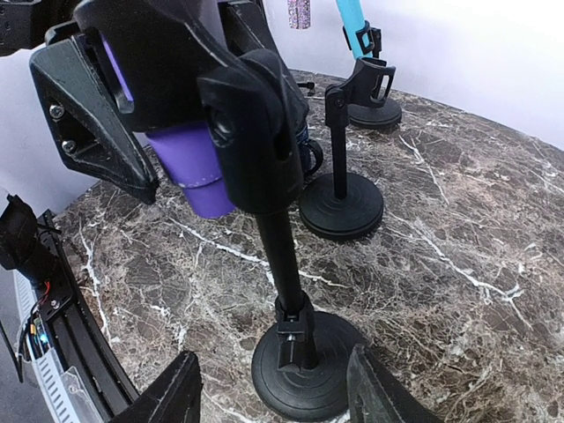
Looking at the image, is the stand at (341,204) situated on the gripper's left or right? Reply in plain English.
To reach the stand at (341,204), the hand has to go right.

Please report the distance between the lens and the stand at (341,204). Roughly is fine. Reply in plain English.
By my estimate, the stand at (341,204) is 37 cm from the camera.

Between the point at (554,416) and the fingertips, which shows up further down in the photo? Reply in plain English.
In the photo, the point at (554,416) appears further down.

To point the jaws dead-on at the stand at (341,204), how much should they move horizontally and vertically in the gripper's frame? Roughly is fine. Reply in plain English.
To center the stand at (341,204) on the tool axis, the gripper moves 8 cm to the right and 6 cm down.

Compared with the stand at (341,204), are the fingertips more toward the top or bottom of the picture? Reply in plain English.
The fingertips are closer to the bottom edge than the stand at (341,204).

